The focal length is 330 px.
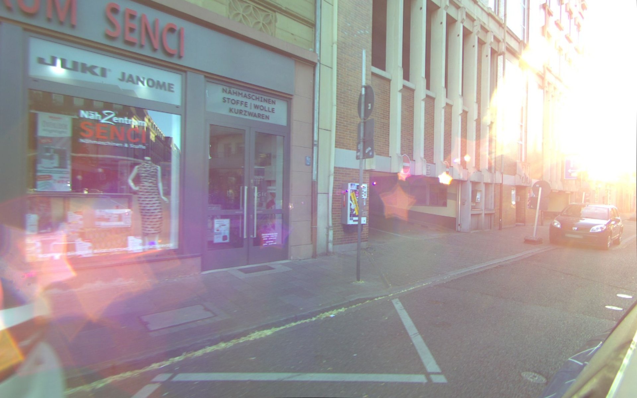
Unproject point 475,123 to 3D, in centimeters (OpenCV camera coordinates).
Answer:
(650, -277, 1325)

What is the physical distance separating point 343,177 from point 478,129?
878 centimetres

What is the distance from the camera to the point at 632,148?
149ft

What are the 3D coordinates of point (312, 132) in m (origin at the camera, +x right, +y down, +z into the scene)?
(-0.03, -1.43, 7.72)

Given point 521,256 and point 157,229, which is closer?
point 157,229

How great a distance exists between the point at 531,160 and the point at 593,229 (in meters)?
7.24

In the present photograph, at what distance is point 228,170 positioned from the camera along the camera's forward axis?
941 centimetres

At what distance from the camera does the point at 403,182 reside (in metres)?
16.1

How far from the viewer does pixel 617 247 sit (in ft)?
37.6

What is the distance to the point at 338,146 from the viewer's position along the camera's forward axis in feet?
27.4

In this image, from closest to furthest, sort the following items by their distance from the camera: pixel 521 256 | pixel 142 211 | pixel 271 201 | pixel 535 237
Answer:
pixel 142 211, pixel 271 201, pixel 521 256, pixel 535 237

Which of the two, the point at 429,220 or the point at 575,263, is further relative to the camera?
the point at 429,220

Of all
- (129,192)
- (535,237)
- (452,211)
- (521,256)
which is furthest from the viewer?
(452,211)

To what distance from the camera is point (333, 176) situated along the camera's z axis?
810 centimetres

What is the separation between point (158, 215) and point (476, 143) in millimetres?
12563

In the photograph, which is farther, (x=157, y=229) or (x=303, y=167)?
(x=303, y=167)

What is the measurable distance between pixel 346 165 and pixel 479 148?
856cm

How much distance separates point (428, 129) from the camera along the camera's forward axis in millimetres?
11497

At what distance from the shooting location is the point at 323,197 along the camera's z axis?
26.4 feet

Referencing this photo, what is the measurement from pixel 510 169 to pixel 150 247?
16.2 m

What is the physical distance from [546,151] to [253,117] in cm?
2065

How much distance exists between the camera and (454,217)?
14095 millimetres

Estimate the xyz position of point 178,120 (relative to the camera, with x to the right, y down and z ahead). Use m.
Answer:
(-2.50, -1.33, 6.07)
